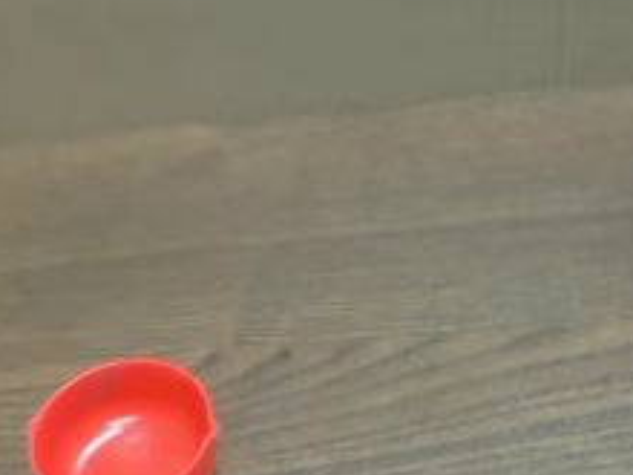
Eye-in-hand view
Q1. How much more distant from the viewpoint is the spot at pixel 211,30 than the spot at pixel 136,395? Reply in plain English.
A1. Something like 235 millimeters.

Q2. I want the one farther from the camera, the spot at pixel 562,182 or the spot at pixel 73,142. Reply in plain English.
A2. The spot at pixel 73,142 lies farther out.

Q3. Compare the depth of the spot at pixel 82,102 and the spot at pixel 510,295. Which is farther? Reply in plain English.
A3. The spot at pixel 82,102, by depth.

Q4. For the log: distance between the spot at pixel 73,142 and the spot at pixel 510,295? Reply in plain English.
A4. Straight line: 314 millimeters.

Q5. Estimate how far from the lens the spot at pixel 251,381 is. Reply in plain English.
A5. The spot at pixel 251,381 sits about 379 millimeters away.

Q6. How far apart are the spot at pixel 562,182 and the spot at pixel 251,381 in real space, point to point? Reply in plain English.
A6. That's roughly 216 millimeters.

